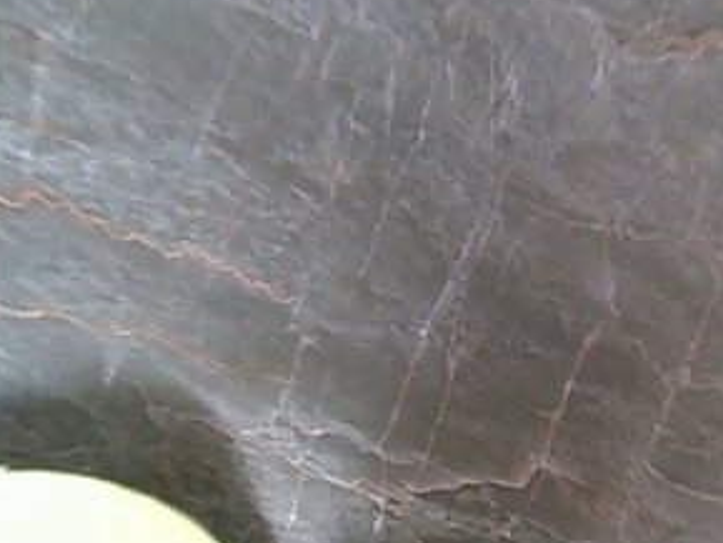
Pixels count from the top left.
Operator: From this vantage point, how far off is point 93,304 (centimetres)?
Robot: roughly 14.0 cm
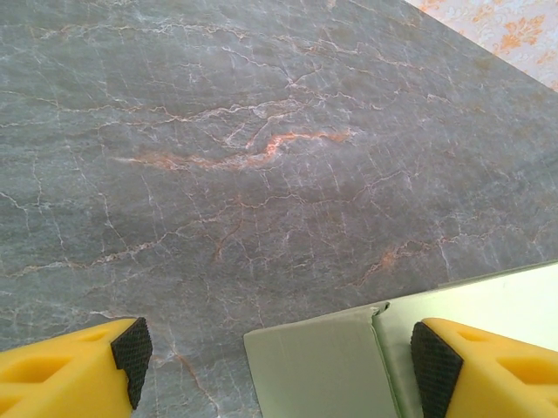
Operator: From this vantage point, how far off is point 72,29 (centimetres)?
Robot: roughly 19.8 cm
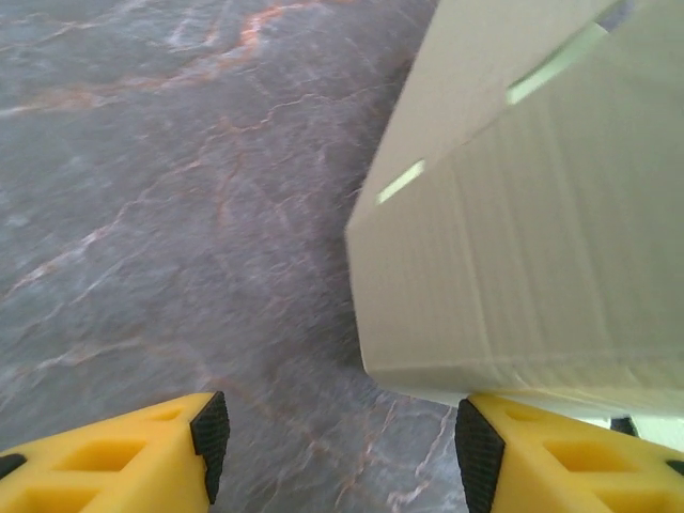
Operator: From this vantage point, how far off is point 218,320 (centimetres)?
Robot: roughly 12.5 cm
